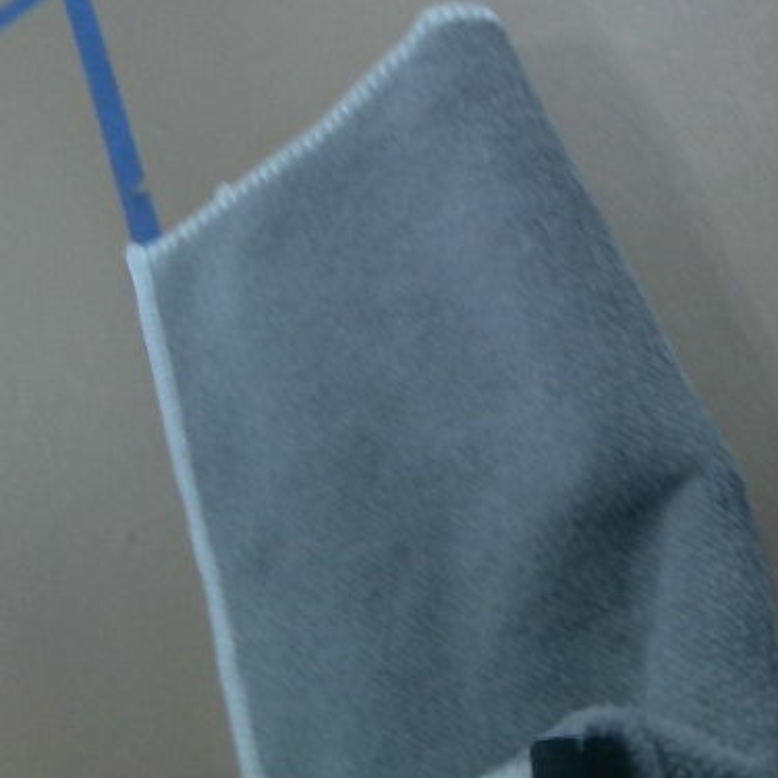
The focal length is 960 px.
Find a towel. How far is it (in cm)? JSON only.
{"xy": [482, 561], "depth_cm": 21.1}
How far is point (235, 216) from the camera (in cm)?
26.9
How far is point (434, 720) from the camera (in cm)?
20.4
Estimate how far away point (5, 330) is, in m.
0.287
